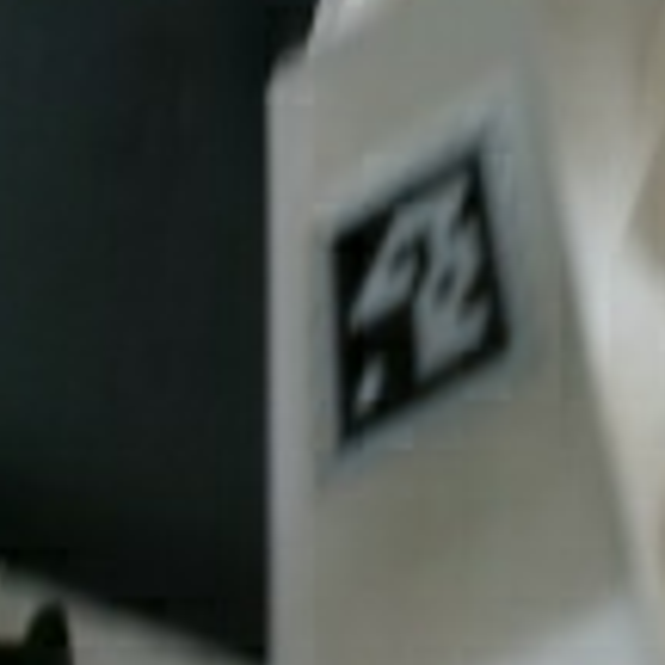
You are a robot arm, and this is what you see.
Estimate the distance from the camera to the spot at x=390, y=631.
~3.8 inches

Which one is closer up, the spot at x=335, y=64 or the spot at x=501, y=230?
The spot at x=501, y=230

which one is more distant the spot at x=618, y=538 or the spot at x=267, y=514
The spot at x=267, y=514

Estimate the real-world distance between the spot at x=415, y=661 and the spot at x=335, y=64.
~2.3 inches

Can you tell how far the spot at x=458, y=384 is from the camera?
~4.2 inches

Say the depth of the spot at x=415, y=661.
~3.7 inches

